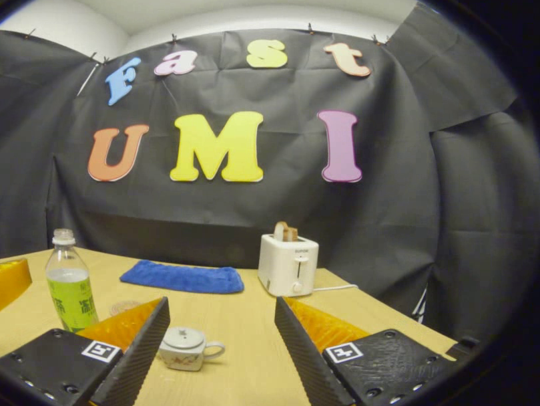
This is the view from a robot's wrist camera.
Which one is deeper in the image, the surface at (288, 262) or the surface at (394, 223)? The surface at (394, 223) is the more distant one.
what is distance of the surface at (87, 194) to the camera Roughly 694 mm.
What's the as-the-crow-flies distance from the surface at (288, 262) to the surface at (230, 324)? It comes to 219 mm.
I need to know which is nearer the camera, the surface at (230, 324) or the surface at (120, 198). The nearer one is the surface at (230, 324).
Need the farther of the surface at (210, 205) and the surface at (208, 308) from the camera. the surface at (210, 205)
If you measured straight from the surface at (87, 194) to the surface at (394, 223) with a ruler, what would you get? About 1299 mm apart.
